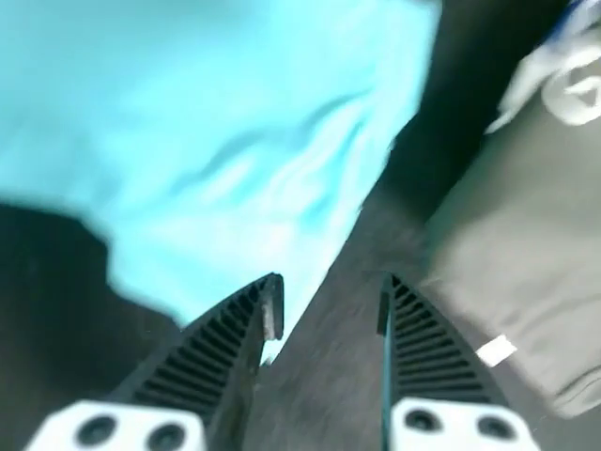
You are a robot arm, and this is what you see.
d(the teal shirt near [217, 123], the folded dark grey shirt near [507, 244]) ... 0.164 m
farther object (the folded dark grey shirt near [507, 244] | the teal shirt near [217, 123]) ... the teal shirt
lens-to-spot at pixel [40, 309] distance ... 0.260 m
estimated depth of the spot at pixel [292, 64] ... 0.241 m
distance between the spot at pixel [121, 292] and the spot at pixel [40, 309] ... 0.050 m
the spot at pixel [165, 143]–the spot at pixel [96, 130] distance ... 0.039 m
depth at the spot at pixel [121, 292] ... 0.262 m
